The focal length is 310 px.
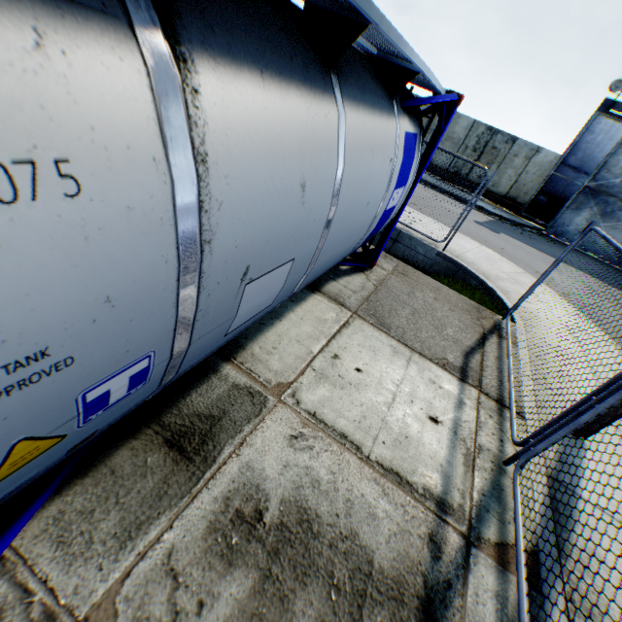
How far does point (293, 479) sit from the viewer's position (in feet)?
8.52

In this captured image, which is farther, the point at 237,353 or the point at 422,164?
the point at 422,164

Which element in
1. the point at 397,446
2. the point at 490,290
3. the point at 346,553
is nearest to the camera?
the point at 346,553

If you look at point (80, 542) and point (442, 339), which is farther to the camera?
point (442, 339)

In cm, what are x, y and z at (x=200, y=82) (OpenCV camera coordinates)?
(-42, -86, 117)

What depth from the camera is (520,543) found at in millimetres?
2615

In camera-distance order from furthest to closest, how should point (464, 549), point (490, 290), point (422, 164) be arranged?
point (490, 290), point (422, 164), point (464, 549)

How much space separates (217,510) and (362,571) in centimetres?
115

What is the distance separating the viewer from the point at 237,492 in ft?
7.82

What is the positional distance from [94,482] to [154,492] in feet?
1.30

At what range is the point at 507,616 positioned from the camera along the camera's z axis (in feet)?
7.69

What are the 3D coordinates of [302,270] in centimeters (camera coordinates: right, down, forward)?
(-7, -36, 275)

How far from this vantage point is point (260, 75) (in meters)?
1.48

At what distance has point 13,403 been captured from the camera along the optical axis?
3.24 feet

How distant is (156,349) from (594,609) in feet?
13.2

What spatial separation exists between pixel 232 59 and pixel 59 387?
4.84ft

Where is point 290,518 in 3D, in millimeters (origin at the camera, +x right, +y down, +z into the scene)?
(-159, 1578, 2365)

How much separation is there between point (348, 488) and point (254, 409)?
1.09 m

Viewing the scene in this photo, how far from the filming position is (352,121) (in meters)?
2.42

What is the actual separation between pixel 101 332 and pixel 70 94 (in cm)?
74

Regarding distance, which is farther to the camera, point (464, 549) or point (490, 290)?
point (490, 290)

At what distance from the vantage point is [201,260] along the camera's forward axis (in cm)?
144

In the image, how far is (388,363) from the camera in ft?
13.6
